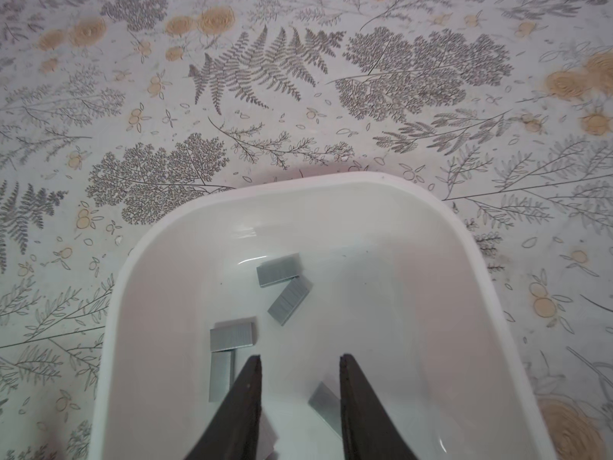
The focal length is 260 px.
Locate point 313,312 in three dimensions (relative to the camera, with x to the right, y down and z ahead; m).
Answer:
(0.004, 0.049, 0.167)

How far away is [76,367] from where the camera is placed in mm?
168

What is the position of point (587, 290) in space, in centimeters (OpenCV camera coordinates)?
(17.5, 3.5, 16.5)

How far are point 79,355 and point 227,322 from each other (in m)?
0.10

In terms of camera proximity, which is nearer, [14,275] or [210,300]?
[210,300]

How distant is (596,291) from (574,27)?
0.23 meters

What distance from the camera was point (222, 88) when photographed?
0.777 feet

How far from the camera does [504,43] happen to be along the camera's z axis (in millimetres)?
234

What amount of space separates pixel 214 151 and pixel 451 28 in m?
0.25

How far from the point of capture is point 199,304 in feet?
0.55

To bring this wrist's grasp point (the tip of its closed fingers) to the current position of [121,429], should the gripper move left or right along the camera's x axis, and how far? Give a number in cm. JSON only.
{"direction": "left", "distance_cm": 7.1}

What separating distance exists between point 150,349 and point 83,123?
228 mm

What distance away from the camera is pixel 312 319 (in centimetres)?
16.6

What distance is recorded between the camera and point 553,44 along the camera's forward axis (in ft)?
0.75

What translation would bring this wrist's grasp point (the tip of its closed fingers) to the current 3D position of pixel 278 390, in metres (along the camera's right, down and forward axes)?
(-0.013, 0.041, 0.059)

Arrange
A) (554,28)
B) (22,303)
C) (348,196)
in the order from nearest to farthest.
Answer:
(348,196)
(22,303)
(554,28)

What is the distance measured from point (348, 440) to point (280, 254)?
0.11 metres

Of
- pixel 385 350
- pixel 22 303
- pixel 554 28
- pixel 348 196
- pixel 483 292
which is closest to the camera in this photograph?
pixel 483 292

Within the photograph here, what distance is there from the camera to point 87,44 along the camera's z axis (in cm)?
26.9

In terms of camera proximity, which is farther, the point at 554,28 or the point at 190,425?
the point at 554,28

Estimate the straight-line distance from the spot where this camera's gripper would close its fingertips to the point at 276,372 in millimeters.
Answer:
72

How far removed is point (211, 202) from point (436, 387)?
0.15 m

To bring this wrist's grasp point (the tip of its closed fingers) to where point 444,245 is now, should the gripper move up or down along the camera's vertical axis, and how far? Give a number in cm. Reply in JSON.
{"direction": "up", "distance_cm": 4.2}

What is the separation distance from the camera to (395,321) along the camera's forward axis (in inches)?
6.40

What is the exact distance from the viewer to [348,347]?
6.29 inches

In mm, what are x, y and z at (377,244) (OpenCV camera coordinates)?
(46, 8, 171)

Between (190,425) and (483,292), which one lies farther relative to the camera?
(190,425)
